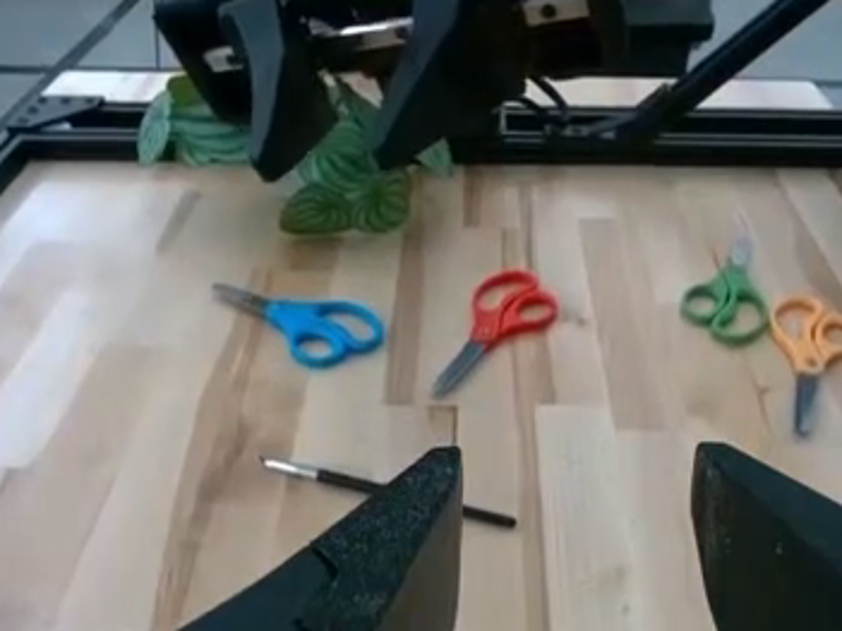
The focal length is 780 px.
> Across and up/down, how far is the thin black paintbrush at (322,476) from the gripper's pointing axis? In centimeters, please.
Left: 10.7cm, then down: 14.7cm
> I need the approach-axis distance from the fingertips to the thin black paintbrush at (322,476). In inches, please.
Roughly 10.0in
